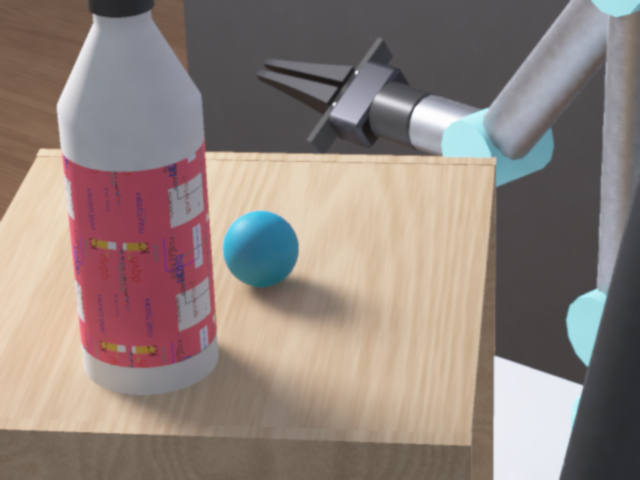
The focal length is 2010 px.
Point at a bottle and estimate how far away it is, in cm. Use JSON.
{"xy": [138, 207], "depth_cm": 91.2}
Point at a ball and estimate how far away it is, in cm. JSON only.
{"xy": [260, 248], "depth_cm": 102.4}
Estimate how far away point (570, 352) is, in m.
2.31
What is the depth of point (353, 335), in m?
1.00
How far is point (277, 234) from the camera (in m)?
1.03
